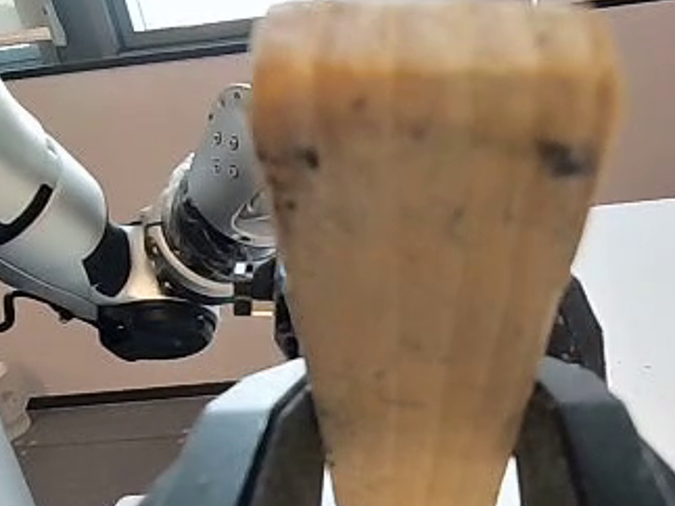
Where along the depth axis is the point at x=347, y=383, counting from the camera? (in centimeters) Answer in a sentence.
Measured from the camera, the point at x=347, y=383 is 7.9 centimeters away.
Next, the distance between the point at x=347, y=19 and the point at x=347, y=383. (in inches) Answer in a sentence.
The estimated distance from the point at x=347, y=383 to the point at x=347, y=19 is 1.6 inches.
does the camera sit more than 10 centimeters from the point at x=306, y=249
No
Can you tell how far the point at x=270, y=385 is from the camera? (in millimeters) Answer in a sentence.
The point at x=270, y=385 appears at a camera distance of 88 millimeters.
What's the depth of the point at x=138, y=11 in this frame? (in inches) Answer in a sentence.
The camera is separated from the point at x=138, y=11 by 66.2 inches.
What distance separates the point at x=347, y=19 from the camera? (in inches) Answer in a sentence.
Relative to the camera, the point at x=347, y=19 sits at a depth of 2.2 inches.
